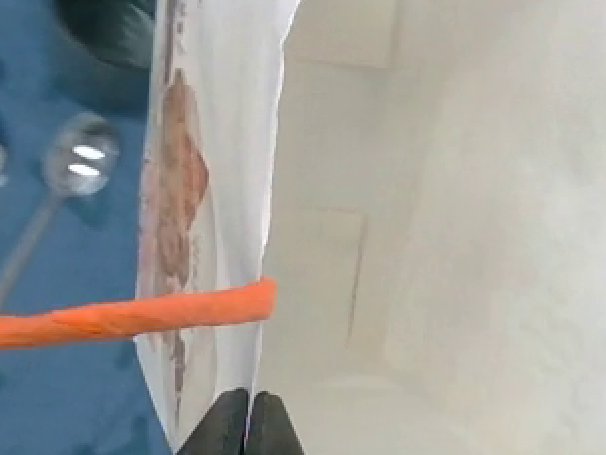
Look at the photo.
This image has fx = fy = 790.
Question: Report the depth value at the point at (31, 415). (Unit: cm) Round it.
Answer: 48 centimeters

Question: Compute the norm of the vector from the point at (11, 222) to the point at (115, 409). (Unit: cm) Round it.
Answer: 14 centimeters

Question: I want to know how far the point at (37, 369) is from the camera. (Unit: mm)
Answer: 484 millimeters

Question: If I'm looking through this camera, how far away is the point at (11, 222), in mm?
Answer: 500 millimeters

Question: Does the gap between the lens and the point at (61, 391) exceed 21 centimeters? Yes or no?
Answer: Yes

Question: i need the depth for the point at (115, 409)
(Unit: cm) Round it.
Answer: 50 centimeters

